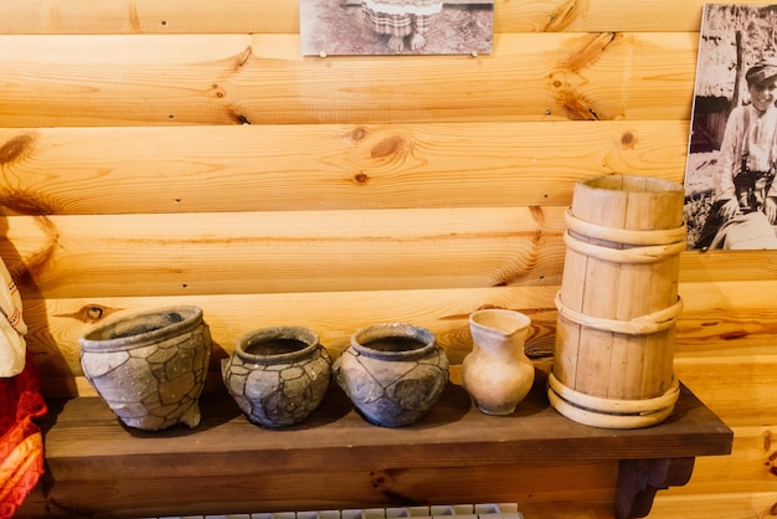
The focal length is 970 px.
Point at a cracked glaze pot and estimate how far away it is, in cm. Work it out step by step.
Location: (150, 365)
Edges: (81, 364), (207, 366)
Size in the image = sqrt((207 - 81)^2 + (366 - 364)^2) = 126 px
Physical size ≈ 22.4 cm
Distance = focal length * physical size / size in the image = 970 * 22.4 / 126 = 172.4 cm
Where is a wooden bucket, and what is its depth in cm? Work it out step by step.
Location: (619, 302)
Edges: (607, 426), (629, 178)
Size in the image = sqrt((629 - 607)^2 + (426 - 178)^2) = 249 px
Physical size ≈ 44.5 cm
Distance = focal length * physical size / size in the image = 970 * 44.5 / 249 = 173.4 cm
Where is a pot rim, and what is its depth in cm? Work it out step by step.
Location: (140, 339)
Edges: (78, 342), (201, 313)
Size in the image = sqrt((201 - 78)^2 + (342 - 313)^2) = 126 px
Physical size ≈ 22.4 cm
Distance = focal length * physical size / size in the image = 970 * 22.4 / 126 = 172.4 cm
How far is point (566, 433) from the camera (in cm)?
176.0
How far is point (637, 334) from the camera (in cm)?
171.7
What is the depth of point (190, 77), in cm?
180.0
